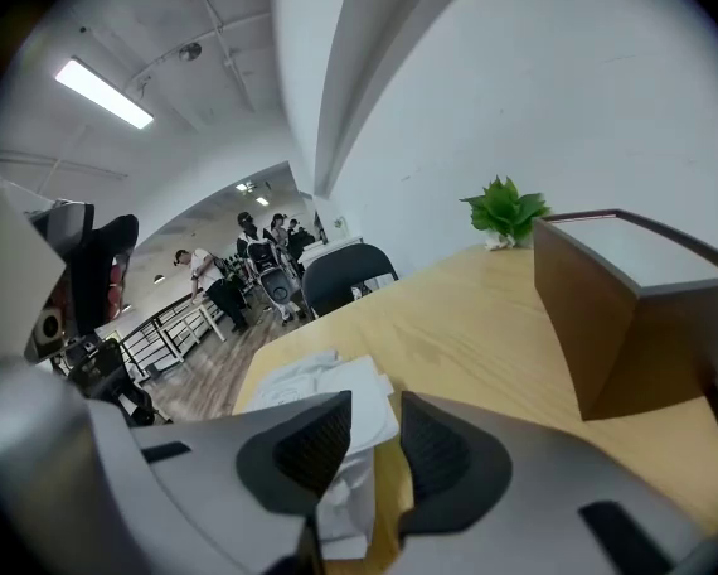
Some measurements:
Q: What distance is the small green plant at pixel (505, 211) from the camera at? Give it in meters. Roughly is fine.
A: Maybe 0.32 m.
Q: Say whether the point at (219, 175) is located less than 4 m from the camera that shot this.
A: yep
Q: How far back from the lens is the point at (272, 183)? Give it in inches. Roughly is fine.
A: Estimated at 161 in.
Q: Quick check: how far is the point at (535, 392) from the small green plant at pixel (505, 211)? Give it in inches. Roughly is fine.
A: approx 14 in
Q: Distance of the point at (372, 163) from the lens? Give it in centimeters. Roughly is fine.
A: 91 cm, roughly.
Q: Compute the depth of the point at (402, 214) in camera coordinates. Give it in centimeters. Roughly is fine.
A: Looks like 86 cm.
